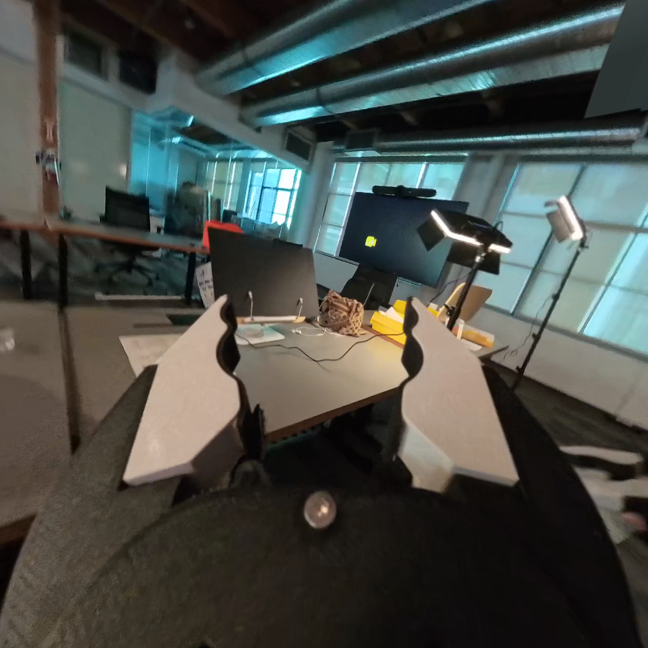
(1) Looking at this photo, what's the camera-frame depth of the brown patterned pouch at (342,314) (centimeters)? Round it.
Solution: 134 centimeters
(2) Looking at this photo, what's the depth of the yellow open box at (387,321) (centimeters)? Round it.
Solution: 144 centimeters
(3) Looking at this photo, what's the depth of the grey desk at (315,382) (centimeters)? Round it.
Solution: 82 centimeters
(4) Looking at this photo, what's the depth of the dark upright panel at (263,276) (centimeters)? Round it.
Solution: 94 centimeters
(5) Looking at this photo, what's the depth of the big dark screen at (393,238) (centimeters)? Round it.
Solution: 360 centimeters
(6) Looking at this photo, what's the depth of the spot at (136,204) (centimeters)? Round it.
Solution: 340 centimeters
